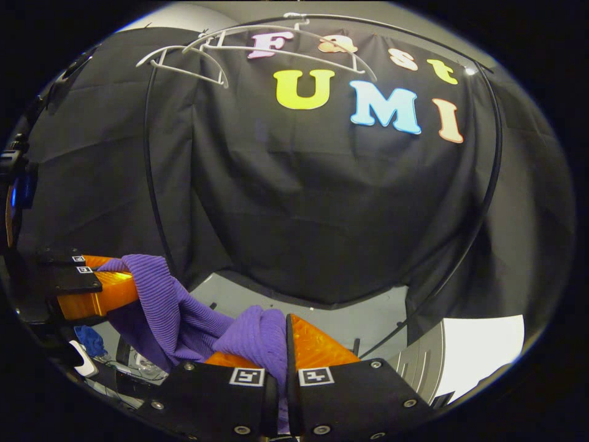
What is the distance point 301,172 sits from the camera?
0.884 metres

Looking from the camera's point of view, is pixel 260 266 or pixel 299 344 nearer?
pixel 299 344

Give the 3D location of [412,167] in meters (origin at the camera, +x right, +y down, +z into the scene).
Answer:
(0.562, -0.286, 0.781)

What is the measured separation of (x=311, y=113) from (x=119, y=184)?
94.3cm

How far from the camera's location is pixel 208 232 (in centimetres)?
114.1

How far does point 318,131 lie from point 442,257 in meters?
1.027

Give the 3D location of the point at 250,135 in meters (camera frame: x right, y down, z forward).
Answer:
(-0.211, -0.475, 0.865)

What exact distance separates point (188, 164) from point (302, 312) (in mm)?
1188

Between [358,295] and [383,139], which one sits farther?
[358,295]

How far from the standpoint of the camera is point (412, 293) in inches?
41.59

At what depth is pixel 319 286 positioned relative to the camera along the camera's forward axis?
1.131 m

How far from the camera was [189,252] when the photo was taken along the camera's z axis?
111.9 cm

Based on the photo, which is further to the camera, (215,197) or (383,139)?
(215,197)

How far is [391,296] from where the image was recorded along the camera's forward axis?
1.146m

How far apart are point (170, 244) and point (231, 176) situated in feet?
1.857

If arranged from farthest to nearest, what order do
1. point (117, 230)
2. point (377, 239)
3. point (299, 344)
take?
point (377, 239)
point (117, 230)
point (299, 344)

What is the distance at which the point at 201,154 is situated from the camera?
0.928 meters

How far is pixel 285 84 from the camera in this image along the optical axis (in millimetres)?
742

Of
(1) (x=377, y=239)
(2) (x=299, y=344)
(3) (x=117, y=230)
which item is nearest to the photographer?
(2) (x=299, y=344)

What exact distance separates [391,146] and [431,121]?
0.308m

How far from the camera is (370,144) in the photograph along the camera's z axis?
784mm

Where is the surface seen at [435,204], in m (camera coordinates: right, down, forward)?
(0.728, -0.103, 0.823)

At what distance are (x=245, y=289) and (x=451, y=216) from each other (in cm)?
133.1
